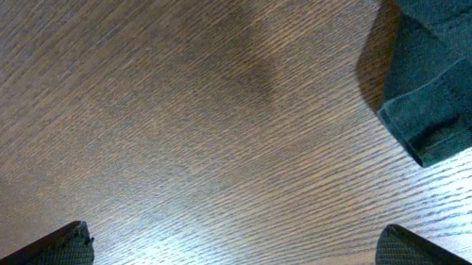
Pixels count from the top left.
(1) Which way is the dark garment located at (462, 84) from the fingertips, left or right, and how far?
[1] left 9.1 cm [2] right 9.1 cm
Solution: [2]
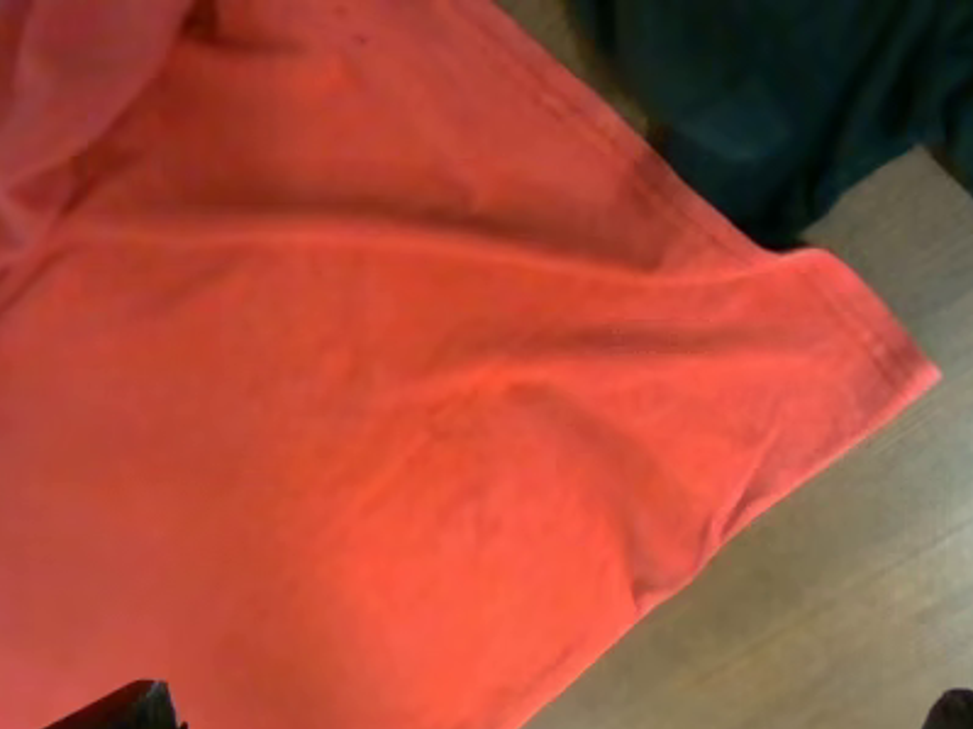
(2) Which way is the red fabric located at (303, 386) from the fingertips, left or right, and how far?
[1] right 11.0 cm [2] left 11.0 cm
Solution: [2]
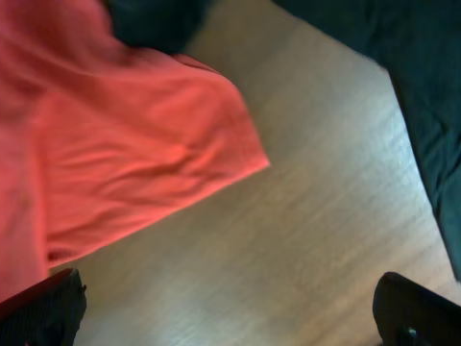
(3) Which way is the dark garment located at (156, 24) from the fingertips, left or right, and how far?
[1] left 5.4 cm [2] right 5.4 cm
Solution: [1]
